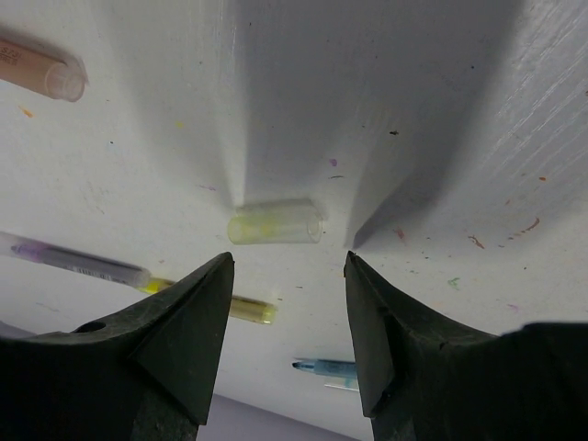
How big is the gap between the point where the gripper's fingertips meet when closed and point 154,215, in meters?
0.074

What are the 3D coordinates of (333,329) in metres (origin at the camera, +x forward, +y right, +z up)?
(0.235, 0.021, -0.072)

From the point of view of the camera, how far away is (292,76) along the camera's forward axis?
0.096 metres

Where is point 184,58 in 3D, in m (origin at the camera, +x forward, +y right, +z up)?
(0.100, -0.033, 0.045)

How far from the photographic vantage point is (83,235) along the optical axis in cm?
21.7

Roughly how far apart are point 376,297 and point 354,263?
0.037 meters

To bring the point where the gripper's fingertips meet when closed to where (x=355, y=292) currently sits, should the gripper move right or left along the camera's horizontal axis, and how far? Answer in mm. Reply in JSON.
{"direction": "right", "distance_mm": 24}

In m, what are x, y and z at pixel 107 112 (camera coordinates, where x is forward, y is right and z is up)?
(0.125, -0.068, 0.037)

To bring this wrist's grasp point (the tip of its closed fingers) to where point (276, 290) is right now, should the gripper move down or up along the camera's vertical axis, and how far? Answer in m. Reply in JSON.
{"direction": "down", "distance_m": 0.023}

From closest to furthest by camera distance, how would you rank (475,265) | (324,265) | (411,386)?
(411,386), (475,265), (324,265)

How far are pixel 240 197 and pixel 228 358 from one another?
0.947ft

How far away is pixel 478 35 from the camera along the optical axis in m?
0.077

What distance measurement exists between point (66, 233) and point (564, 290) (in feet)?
0.863

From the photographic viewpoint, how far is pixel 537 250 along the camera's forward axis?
0.412 ft

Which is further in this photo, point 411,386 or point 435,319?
point 435,319

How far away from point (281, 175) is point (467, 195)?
6.2cm

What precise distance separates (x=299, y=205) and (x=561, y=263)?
97 millimetres

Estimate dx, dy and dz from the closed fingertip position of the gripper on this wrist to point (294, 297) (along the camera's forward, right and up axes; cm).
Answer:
(6.1, 0.1, -2.7)

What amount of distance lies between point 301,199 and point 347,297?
0.044 metres

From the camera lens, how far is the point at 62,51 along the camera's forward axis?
10.8 cm

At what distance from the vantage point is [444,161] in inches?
4.16

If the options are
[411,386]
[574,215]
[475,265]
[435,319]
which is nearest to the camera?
[411,386]

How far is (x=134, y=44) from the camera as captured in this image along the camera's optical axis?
100mm

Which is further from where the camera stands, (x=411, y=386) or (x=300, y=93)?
(x=300, y=93)

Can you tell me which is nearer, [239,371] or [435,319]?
[435,319]

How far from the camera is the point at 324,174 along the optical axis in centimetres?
12.3

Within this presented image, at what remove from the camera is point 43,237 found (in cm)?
23.7
